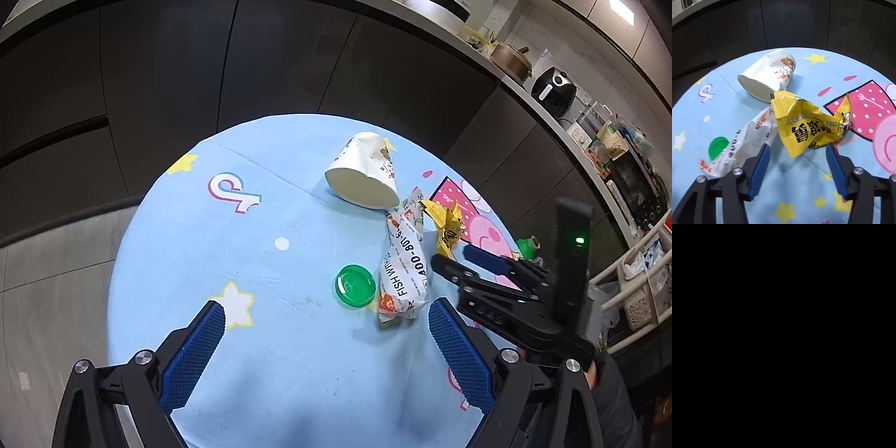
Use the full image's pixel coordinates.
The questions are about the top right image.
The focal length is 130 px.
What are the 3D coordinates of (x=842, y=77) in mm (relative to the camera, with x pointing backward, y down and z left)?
(-223, -66, -108)

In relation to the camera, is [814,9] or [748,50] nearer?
[814,9]

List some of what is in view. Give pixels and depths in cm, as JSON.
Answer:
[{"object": "yellow wrapper", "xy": [809, 128], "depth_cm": 13.4}]

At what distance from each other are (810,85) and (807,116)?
97 millimetres

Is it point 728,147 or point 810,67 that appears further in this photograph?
point 810,67

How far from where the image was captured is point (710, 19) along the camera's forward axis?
0.492m

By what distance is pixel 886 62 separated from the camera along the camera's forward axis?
720 millimetres

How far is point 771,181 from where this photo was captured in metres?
0.135

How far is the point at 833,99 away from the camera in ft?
0.636

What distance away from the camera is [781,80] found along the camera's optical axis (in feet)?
0.608

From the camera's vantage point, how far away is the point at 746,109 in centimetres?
20.3

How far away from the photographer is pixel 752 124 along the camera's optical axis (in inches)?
5.21

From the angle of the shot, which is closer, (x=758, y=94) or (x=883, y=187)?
(x=883, y=187)

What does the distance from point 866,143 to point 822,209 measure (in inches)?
3.93

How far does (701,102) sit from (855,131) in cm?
27.7

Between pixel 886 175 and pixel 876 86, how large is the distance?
164 millimetres

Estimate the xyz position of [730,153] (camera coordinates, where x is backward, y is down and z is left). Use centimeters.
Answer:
(-11.5, 3.9, 5.2)

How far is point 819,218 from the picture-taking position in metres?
0.101
